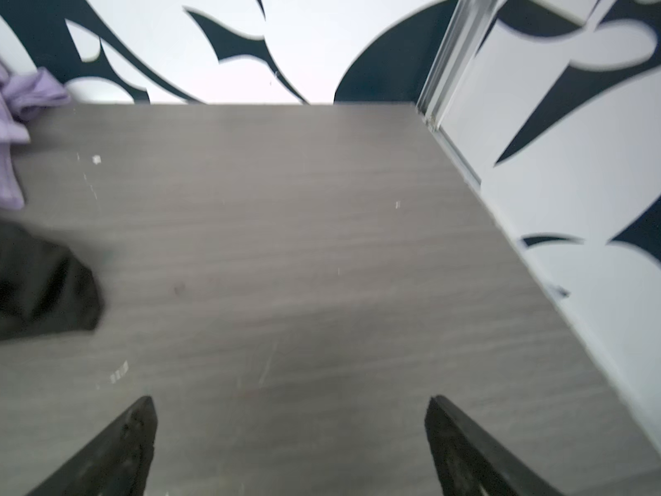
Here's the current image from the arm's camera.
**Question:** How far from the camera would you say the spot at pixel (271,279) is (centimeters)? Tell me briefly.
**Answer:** The z-distance from the camera to the spot at pixel (271,279) is 21.8 cm.

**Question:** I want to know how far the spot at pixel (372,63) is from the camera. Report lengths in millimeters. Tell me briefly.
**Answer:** Relative to the camera, the spot at pixel (372,63) sits at a depth of 418 mm.

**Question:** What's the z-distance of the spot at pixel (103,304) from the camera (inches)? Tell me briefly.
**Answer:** Along the camera's viewing axis, the spot at pixel (103,304) is 7.0 in out.

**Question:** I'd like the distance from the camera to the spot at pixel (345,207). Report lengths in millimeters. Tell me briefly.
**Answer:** The distance between the lens and the spot at pixel (345,207) is 284 mm.

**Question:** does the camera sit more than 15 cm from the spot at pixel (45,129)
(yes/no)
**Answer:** Yes.

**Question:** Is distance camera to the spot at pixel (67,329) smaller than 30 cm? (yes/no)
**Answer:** Yes.

